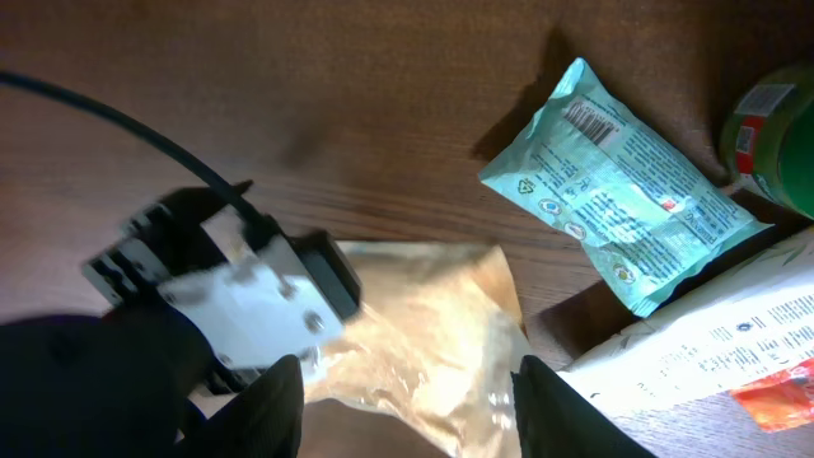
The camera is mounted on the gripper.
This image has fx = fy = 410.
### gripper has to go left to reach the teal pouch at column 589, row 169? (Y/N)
N

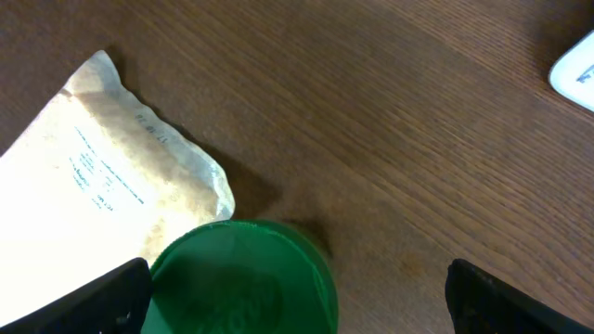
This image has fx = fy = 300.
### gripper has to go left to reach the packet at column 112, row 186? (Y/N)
Y

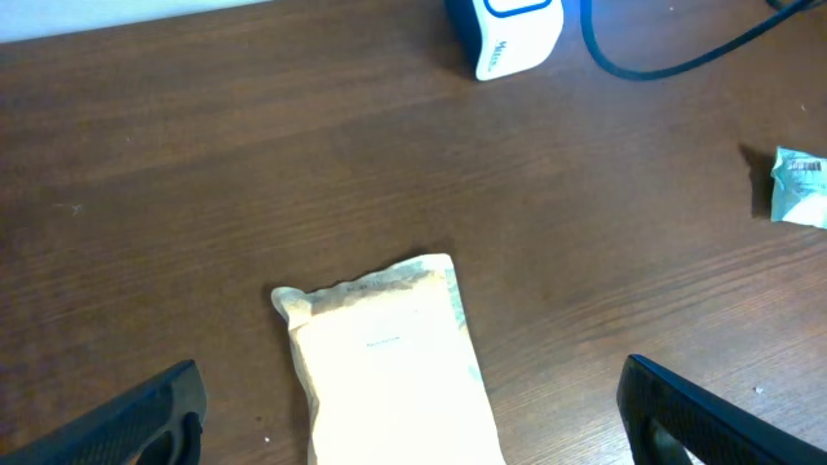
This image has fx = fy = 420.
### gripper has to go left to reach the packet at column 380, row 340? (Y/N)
Y

